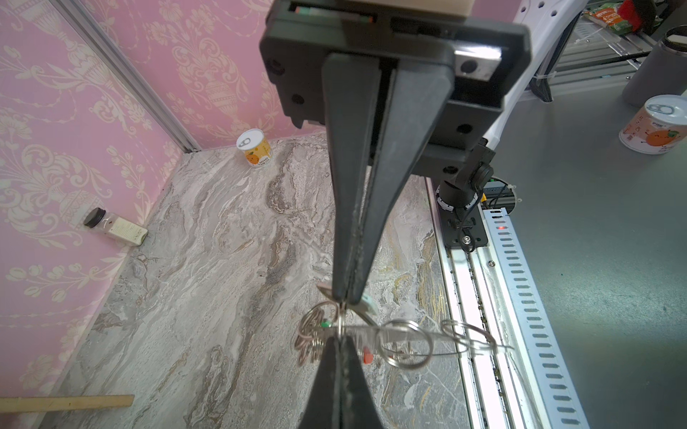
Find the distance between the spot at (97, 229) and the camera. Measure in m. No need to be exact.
0.54 meters.

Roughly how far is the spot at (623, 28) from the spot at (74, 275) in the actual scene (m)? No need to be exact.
About 1.41 meters, straight-line.

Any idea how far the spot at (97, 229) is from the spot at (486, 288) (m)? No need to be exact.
Best guess: 0.79 meters.

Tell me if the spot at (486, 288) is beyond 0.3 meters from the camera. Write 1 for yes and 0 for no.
1

